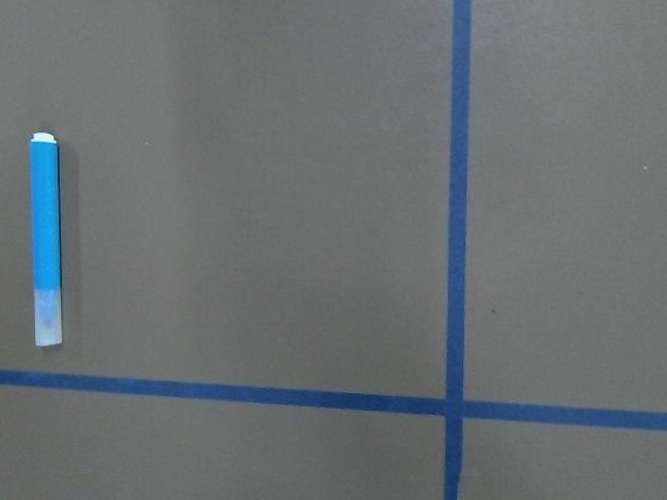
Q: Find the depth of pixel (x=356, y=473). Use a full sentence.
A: The distance from the camera to pixel (x=356, y=473) is 333mm.
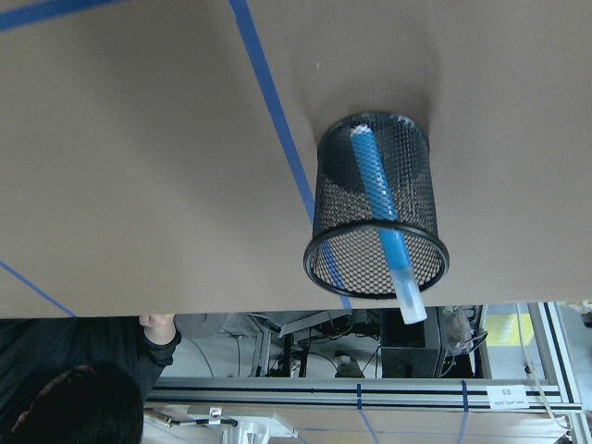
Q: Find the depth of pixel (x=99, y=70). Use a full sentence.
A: The distance from the camera to pixel (x=99, y=70) is 284mm.
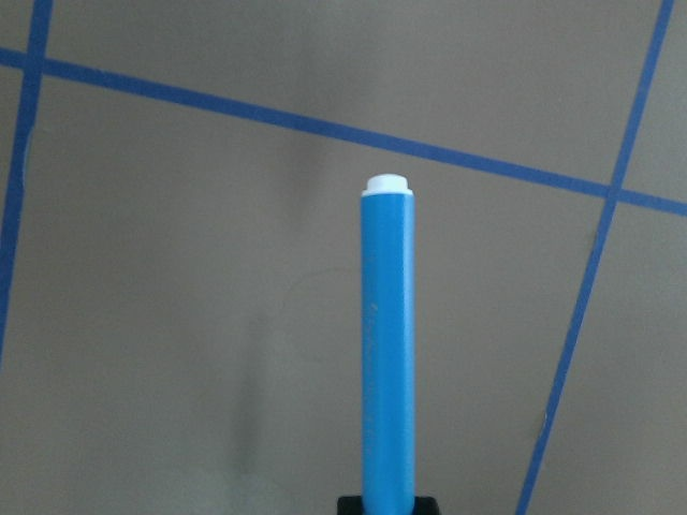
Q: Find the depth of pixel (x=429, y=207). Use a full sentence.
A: The distance from the camera to pixel (x=429, y=207) is 353mm.
